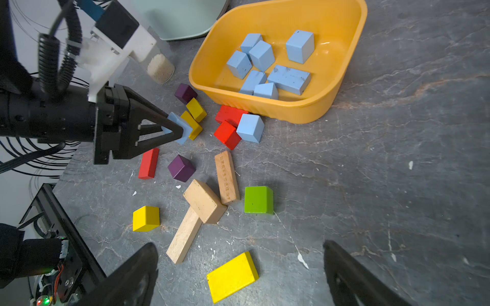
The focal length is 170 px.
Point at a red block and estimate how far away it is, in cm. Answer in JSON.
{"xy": [225, 133], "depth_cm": 26.7}
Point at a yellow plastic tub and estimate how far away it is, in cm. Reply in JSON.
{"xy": [334, 19], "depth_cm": 23.4}
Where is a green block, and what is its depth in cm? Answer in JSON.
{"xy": [259, 195], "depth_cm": 20.9}
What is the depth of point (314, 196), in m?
0.211
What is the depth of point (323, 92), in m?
0.181
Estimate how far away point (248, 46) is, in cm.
30.5
